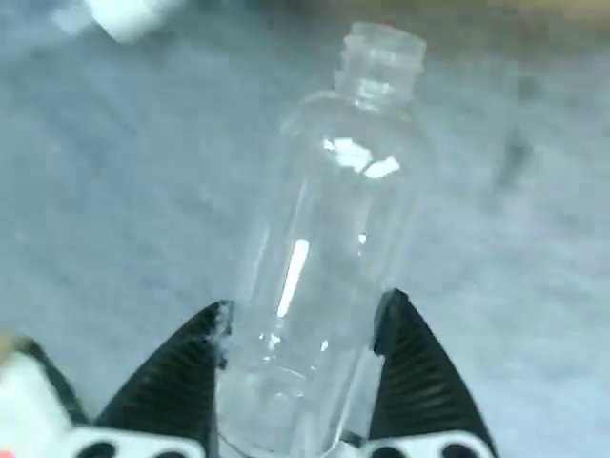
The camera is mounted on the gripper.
- closer one (point [591, 325], point [212, 127]): Point [212, 127]
- depth of point [83, 14]: 6 in
- viewer distance to point [58, 388]: 9 in
